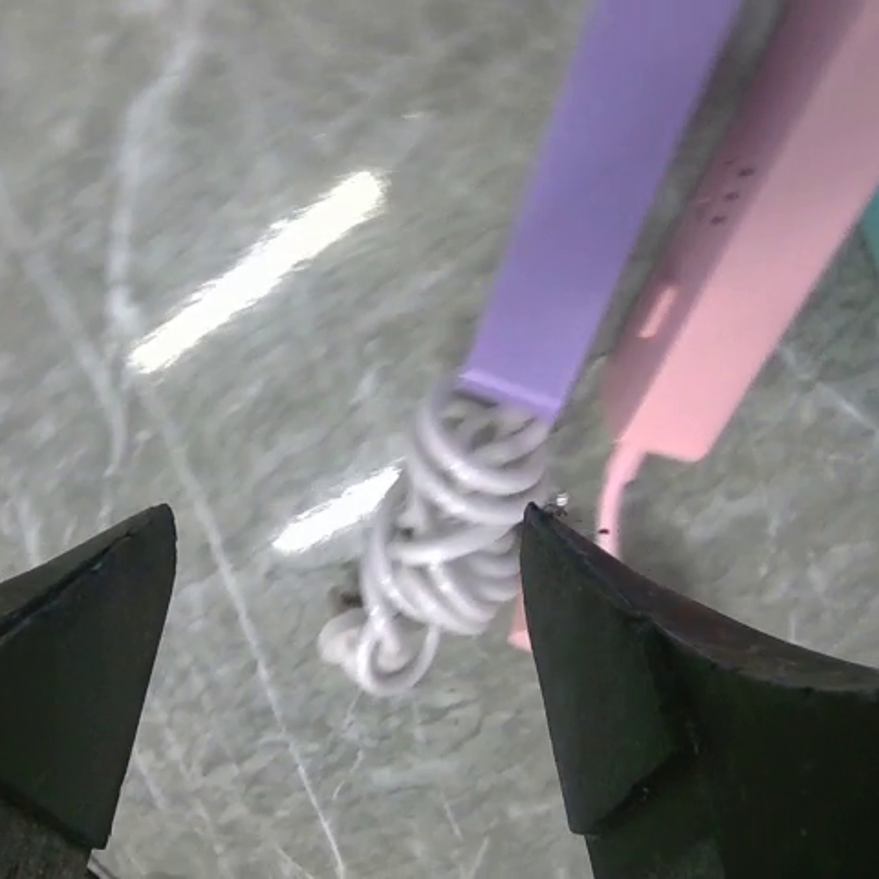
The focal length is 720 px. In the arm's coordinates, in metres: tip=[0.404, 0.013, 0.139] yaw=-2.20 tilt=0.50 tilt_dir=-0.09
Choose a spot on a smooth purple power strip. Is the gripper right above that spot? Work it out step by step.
Smooth purple power strip: pixel (645, 55)
Where the gripper would land: (452, 339)
Error right in the picture ≈ 0.050 m
Error up in the picture ≈ 0.089 m
Picture right, in the arm's axes = (cos(yaw), sin(yaw)) = (cos(-2.20), sin(-2.20)) = (-0.589, -0.808)
Picture up, in the arm's axes = (-sin(yaw), cos(yaw)) = (0.808, -0.589)
Move = error right · picture right + error up · picture up = 0.050 · (-0.589, -0.808) + 0.089 · (0.808, -0.589) = (0.042, -0.093) m
Target = tip + move = (0.404, 0.013) + (0.042, -0.093) = (0.446, -0.080) m
Length of the move = √(0.042² + (-0.093)²) = 0.102 m
Lined up (within 0.02 m)? 0.102 ≥ 0.02, so no
